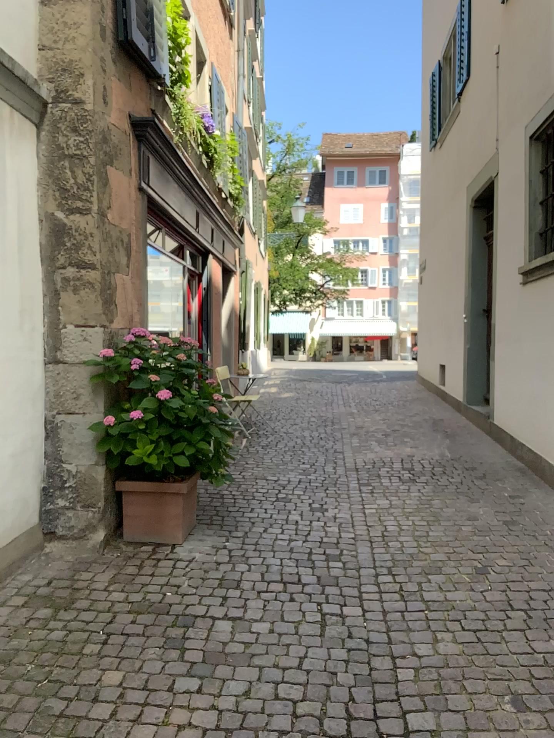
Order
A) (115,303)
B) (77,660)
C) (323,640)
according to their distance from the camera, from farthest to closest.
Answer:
(115,303) > (323,640) > (77,660)

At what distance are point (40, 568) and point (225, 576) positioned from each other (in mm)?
1023

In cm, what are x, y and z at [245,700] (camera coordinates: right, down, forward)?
(-12, 126, 233)

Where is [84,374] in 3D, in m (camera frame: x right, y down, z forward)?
(-1.15, 0.05, 3.65)

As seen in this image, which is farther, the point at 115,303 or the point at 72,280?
the point at 115,303

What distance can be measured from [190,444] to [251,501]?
1.05 m

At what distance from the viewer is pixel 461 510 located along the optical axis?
14.5 ft

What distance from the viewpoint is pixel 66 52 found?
3.56 meters

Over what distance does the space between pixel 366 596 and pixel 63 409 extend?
2009mm

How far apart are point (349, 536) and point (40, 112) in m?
3.16

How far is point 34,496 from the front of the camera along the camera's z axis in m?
3.60

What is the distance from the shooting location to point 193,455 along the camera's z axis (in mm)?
3957

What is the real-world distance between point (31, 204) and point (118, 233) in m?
0.59

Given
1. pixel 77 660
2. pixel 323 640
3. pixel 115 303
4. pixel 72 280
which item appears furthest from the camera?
pixel 115 303

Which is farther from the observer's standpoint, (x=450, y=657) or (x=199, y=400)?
(x=199, y=400)

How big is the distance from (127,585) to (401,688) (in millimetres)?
1520

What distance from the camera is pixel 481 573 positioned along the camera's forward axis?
11.2 ft

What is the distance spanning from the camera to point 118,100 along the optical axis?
394 cm

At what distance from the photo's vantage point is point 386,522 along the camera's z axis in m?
4.25

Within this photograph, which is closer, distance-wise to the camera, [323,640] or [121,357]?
[323,640]

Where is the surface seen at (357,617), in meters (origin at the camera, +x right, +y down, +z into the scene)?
(0.38, 1.20, 2.97)

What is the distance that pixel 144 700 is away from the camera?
232 centimetres

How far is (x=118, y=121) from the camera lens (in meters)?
3.91
